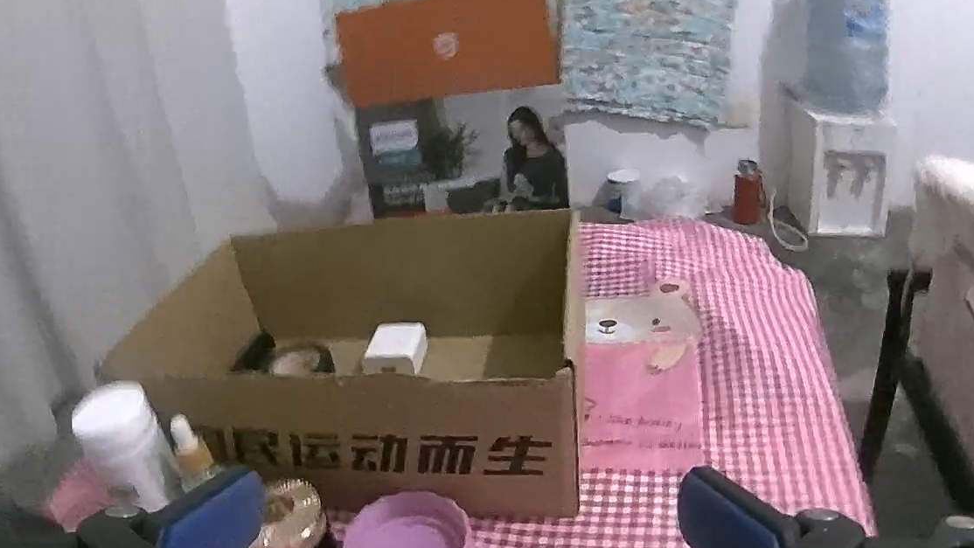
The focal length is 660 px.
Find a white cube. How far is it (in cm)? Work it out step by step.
Position in the image: (398, 343)
Edge pixels: (368, 347), (426, 349)
Size in the image = sqrt((426 - 368)^2 + (349 - 347)^2) = 58 px
Real size ≈ 4.8 cm
Depth = focal length * real size / size in the image = 660 * 4.8 / 58 = 54.6 cm
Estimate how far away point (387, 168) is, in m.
1.419
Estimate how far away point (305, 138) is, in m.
1.860
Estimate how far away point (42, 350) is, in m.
1.285
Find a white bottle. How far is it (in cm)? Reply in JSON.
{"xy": [116, 431], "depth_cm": 35.5}
